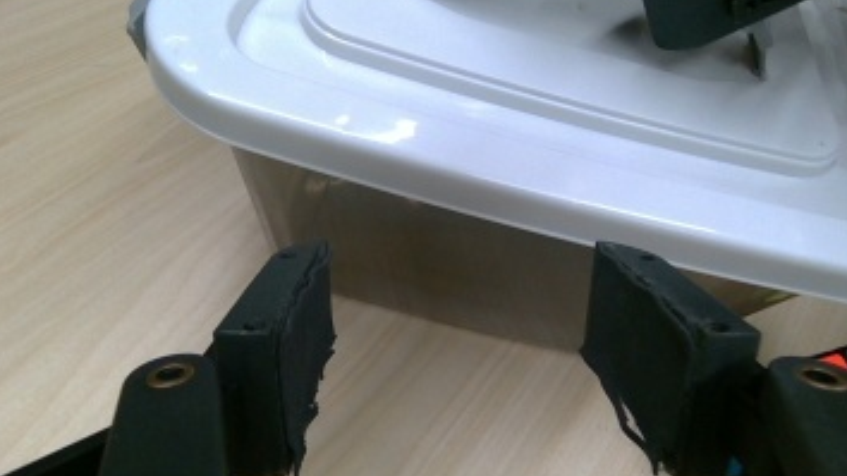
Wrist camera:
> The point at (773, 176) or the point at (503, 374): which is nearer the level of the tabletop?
the point at (503, 374)
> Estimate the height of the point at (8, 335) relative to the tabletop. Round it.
0 cm
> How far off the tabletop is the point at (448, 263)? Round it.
5 cm
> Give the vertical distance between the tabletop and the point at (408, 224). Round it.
7 cm
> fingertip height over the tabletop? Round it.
13 cm
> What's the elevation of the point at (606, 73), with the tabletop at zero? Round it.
12 cm
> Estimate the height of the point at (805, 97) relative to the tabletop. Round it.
12 cm
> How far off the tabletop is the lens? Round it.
23 cm
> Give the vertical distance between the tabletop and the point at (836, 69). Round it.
13 cm
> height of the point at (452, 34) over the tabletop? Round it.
12 cm
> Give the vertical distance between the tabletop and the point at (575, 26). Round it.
12 cm
